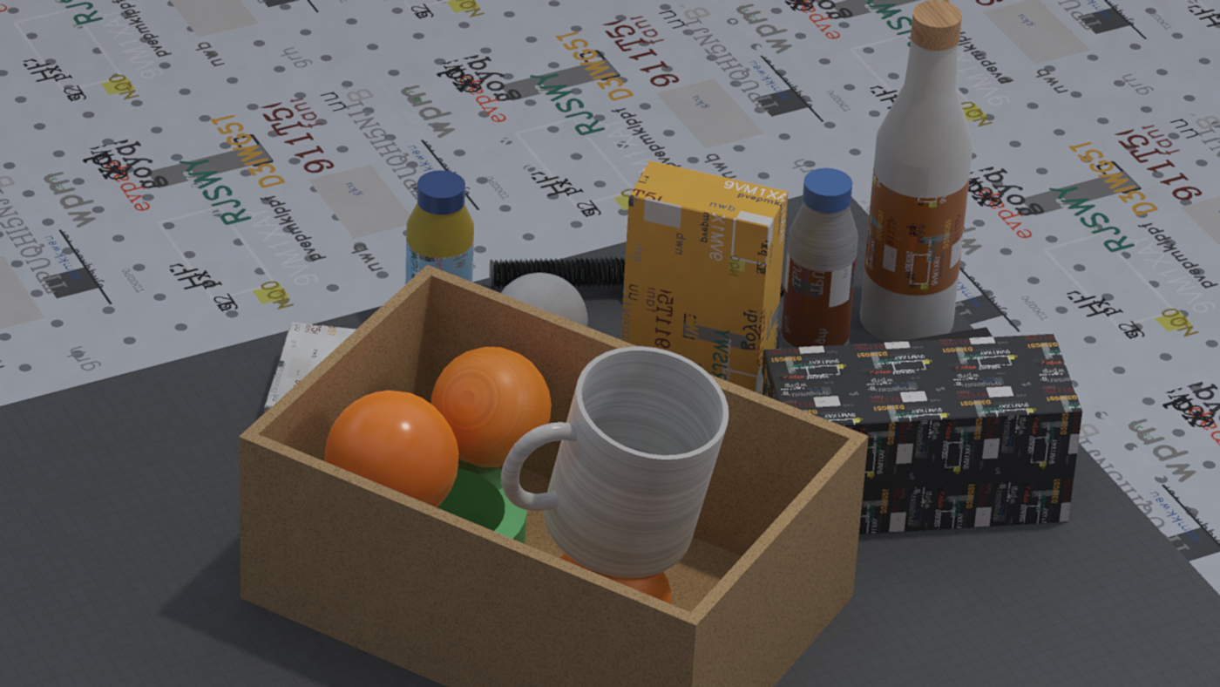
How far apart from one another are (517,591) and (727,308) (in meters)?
0.28

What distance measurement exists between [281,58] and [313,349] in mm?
1508

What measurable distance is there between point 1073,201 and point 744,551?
1516 millimetres

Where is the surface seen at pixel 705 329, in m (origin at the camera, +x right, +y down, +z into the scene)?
(0.058, -0.008, 2.782)

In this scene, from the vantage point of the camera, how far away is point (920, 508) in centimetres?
275.6

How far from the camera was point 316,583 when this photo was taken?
2650mm

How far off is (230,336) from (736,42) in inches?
26.22

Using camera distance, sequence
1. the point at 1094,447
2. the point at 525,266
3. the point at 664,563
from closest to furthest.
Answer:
the point at 664,563, the point at 525,266, the point at 1094,447

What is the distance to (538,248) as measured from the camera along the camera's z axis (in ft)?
13.43

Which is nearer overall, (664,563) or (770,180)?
(664,563)

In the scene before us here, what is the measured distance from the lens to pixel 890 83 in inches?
170.52

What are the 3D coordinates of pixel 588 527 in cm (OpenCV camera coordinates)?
(-1.2, 10.3, 258.6)

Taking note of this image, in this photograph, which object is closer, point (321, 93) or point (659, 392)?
point (659, 392)

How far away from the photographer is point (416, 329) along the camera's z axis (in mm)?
2760

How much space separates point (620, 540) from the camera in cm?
258.4

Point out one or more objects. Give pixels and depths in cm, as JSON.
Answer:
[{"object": "mug", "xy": [627, 461], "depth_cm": 254.2}, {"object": "box", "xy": [945, 425], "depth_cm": 272.0}]

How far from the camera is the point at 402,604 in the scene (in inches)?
103.18

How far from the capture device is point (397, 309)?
8.946ft
